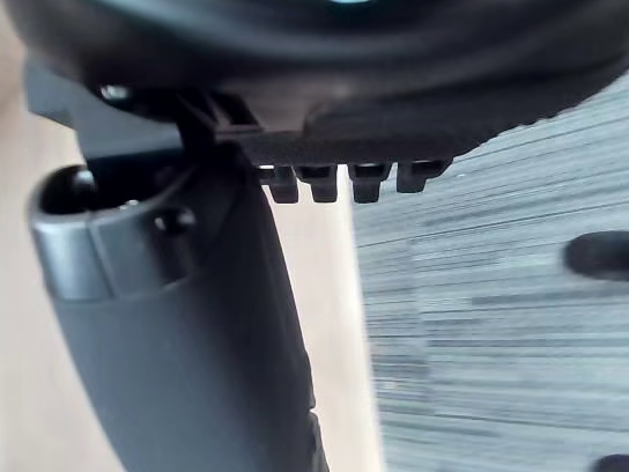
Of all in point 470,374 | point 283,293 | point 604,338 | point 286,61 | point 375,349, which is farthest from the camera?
point 375,349

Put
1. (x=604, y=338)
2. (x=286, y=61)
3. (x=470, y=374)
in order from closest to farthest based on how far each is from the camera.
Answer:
(x=286, y=61) → (x=604, y=338) → (x=470, y=374)

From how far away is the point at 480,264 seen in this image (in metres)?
0.560

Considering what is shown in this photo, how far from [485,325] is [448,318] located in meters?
0.057

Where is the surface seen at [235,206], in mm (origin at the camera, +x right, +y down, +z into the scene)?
(-14, -5, 61)

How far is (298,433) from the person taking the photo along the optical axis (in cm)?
7.3

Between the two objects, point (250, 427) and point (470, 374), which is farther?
point (470, 374)

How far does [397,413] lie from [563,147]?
0.513 metres

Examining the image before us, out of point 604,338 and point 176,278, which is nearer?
point 176,278

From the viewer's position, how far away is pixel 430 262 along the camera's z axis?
60.0 centimetres

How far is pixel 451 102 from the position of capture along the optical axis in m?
0.052

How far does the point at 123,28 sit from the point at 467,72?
0.141 feet

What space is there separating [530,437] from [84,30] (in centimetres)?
66.4

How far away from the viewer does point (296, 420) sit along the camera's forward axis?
0.072 m

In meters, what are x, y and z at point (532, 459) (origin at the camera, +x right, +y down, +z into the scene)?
(0.326, 0.335, 0.498)

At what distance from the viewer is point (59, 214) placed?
5.1 cm

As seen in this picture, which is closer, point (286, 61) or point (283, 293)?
point (286, 61)

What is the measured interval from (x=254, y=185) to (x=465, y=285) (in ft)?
1.875

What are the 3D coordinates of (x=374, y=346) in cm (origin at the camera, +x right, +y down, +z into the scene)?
(11.1, 20.4, 63.7)

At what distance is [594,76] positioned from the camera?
1.94 inches

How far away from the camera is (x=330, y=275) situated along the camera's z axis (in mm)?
687

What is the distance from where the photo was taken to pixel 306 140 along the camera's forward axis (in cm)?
7.0

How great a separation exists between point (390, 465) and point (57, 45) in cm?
71.9
